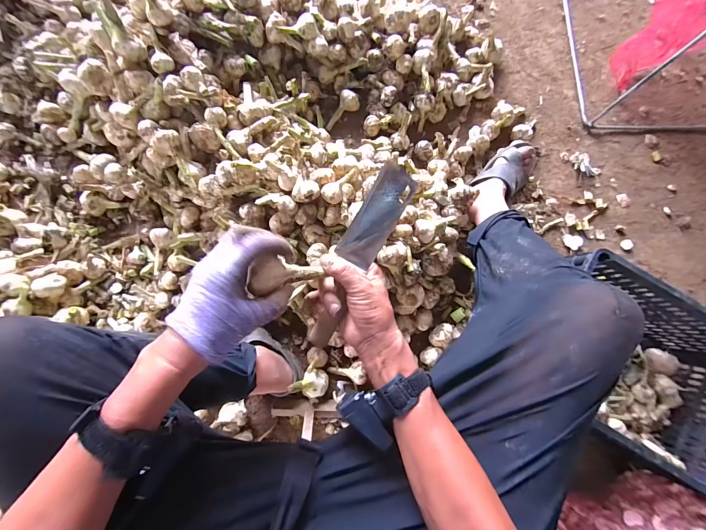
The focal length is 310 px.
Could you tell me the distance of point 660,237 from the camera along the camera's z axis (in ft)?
2.709

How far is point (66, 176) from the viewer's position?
0.765 m

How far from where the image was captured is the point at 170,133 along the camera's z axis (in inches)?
24.34

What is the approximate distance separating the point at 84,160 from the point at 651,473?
4.997 ft

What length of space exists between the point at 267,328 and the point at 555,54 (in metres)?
1.100

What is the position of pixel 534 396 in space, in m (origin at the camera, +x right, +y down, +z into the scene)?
(0.206, 0.150, 0.350)

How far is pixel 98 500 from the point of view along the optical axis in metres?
0.244

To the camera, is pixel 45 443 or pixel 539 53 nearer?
pixel 45 443

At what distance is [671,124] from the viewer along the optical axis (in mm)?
855

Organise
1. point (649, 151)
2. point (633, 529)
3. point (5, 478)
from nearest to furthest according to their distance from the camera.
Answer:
point (5, 478) < point (633, 529) < point (649, 151)

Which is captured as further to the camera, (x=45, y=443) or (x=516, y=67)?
(x=516, y=67)

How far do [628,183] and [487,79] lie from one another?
0.484 meters

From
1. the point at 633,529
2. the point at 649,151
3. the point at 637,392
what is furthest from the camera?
the point at 649,151

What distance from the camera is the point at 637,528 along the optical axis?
584 millimetres

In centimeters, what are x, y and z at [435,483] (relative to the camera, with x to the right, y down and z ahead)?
(8.5, 22.7, 32.0)

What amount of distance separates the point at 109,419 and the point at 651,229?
117.2 centimetres

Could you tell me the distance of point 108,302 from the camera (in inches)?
28.62

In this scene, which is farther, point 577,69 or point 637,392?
point 577,69

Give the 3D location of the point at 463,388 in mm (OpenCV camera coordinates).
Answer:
(133, 150, 373)

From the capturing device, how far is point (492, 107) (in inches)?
34.19

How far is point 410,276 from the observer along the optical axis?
2.093 feet

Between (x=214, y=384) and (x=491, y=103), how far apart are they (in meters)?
0.964

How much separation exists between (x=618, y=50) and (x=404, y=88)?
2.021 ft
